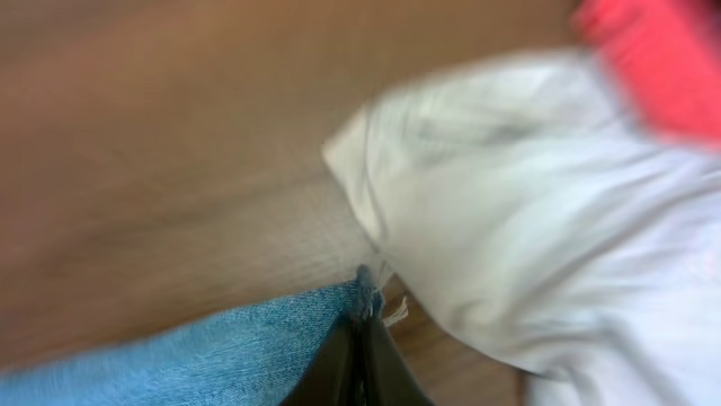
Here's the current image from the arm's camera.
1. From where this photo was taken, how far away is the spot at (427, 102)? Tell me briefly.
Roughly 21.7 cm from the viewpoint.
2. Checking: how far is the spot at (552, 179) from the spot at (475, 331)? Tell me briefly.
roughly 9.5 cm
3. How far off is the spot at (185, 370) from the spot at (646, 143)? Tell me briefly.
28.9 cm
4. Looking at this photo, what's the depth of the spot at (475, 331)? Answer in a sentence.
I'd estimate 19.4 cm.
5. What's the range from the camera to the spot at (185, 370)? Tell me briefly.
19.8 cm from the camera.
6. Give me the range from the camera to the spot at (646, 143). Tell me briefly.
Approximately 20.8 cm.
